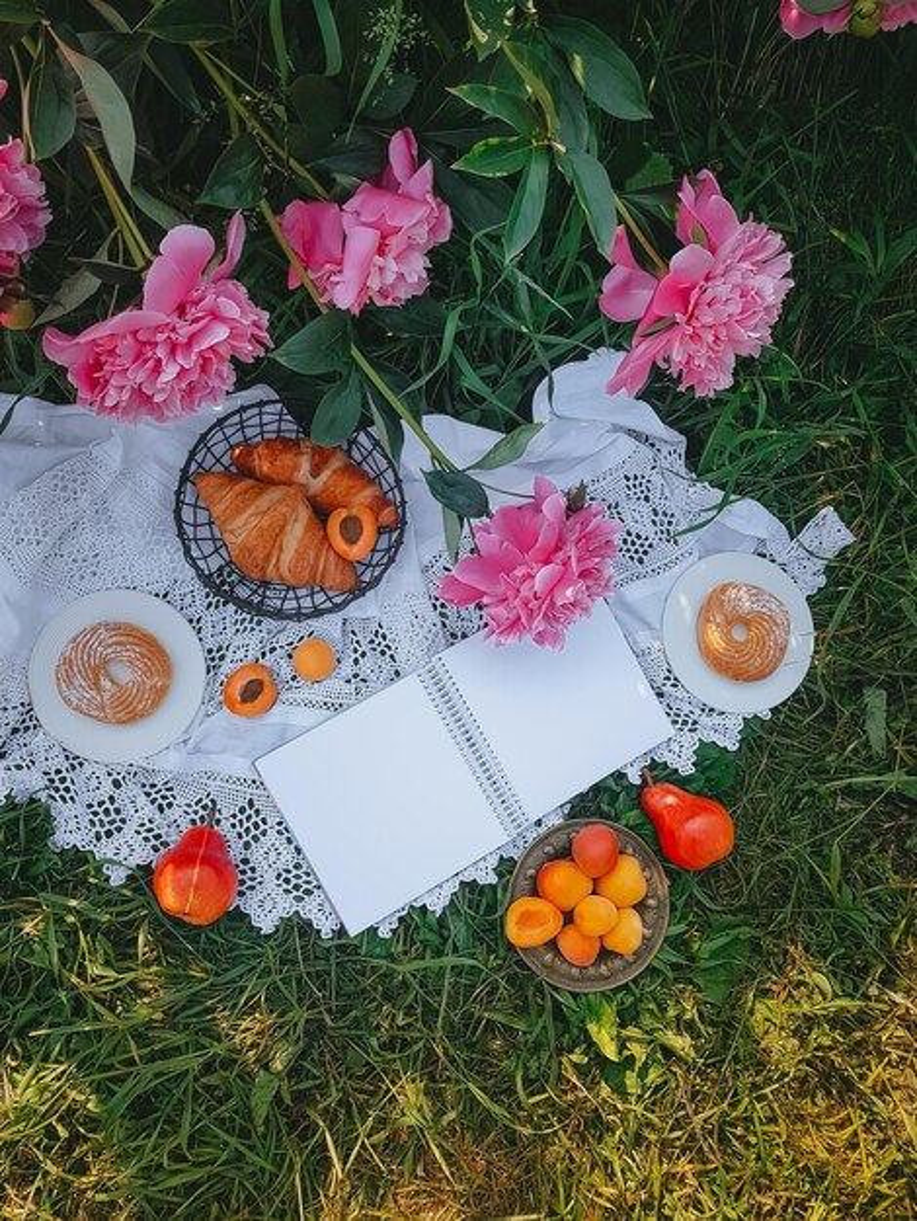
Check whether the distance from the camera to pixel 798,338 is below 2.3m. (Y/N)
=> Y.
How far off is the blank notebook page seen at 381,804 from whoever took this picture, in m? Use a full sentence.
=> The camera sees the blank notebook page seen at 381,804 at a depth of 1.631m.
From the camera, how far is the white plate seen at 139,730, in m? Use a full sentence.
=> The white plate seen at 139,730 sits 1.589m from the camera.
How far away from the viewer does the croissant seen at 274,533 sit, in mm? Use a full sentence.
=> Seen from the camera, the croissant seen at 274,533 lies at a depth of 1536mm.
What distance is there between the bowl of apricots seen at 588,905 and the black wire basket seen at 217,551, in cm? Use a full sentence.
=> The actual distance between the bowl of apricots seen at 588,905 and the black wire basket seen at 217,551 is close to 47.0cm.
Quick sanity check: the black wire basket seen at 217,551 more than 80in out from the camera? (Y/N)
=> N.
